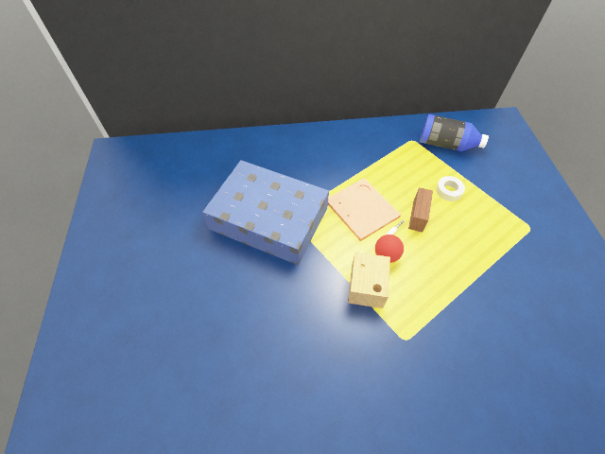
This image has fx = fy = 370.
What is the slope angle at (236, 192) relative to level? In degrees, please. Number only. 0
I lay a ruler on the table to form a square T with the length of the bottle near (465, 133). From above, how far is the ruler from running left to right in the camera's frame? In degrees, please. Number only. 71
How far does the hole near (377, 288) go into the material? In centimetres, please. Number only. 1.6
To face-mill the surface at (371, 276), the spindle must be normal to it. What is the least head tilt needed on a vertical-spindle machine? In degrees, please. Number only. 0
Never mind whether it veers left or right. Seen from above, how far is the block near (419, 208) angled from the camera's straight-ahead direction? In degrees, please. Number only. 17
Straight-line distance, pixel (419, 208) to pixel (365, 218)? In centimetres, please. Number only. 11.3
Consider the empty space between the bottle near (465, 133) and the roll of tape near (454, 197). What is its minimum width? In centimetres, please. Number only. 9.0
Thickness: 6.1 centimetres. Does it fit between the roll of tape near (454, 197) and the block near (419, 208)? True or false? false
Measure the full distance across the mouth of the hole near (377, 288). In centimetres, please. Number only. 1.6
